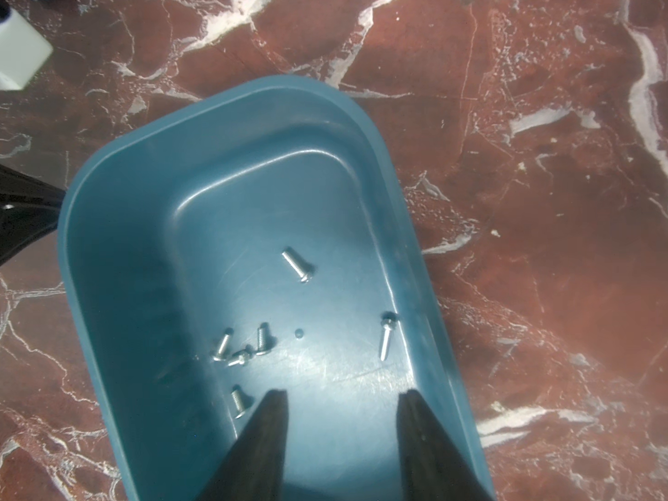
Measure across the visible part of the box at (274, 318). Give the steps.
Actual size ~ 16.5 cm
Opposite edges: (91, 375), (425, 272)
Size in pixels = sqrt((425 - 91)**2 + (375 - 272)**2) = 350 px
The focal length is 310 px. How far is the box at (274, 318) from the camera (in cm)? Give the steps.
Depth = focal length * actual size / size in pixels = 310 * 16.5 / 350 = 14.6 cm
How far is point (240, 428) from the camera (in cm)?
20.9
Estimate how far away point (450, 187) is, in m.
0.191
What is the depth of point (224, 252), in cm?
20.6
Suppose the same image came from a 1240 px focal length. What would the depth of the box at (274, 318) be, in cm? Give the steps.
Depth = focal length * actual size / size in pixels = 1240 * 16.5 / 350 = 58.5 cm
